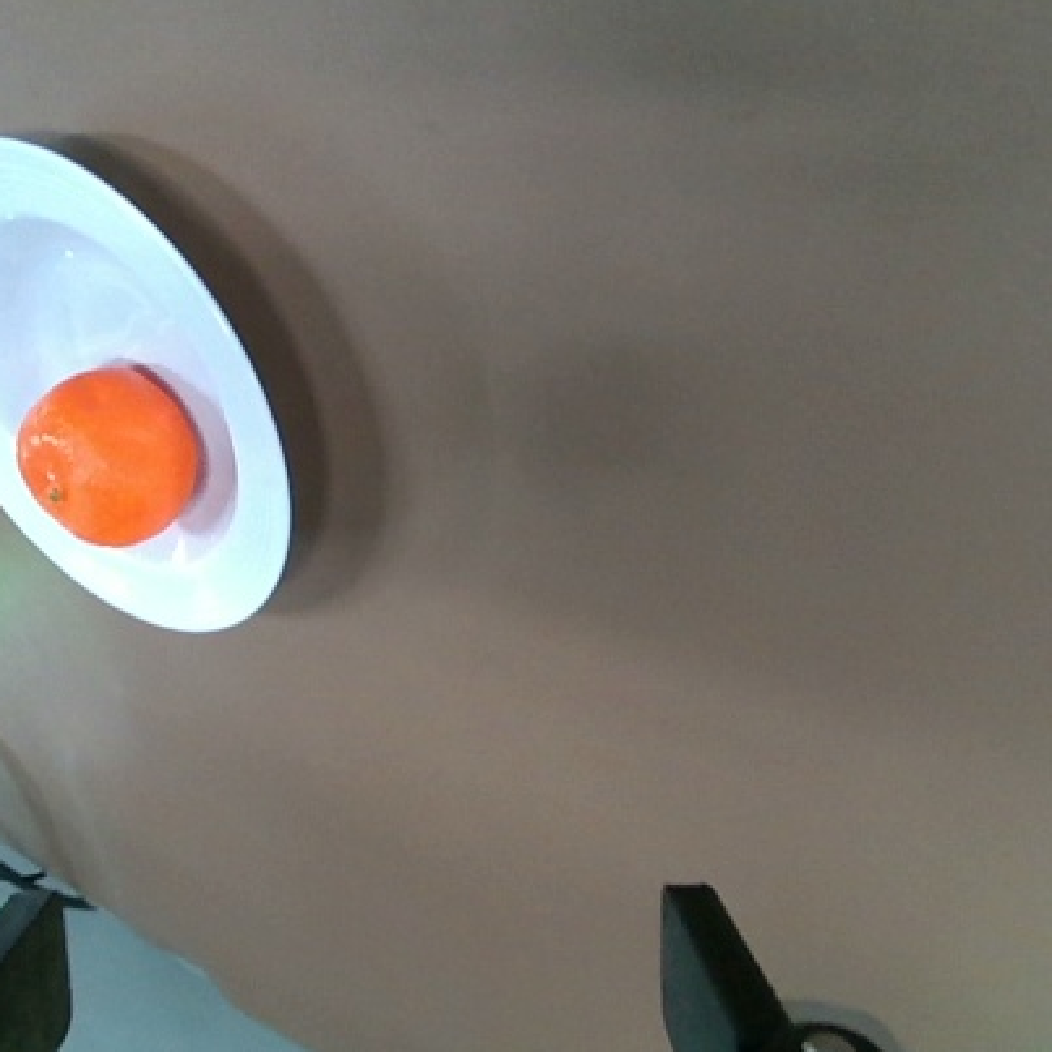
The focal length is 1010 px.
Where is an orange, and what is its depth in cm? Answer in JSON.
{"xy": [105, 450], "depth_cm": 39.4}
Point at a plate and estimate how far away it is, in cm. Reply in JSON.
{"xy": [37, 280], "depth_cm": 42.2}
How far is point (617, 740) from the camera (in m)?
0.390
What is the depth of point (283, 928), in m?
0.661
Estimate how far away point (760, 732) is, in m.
0.349
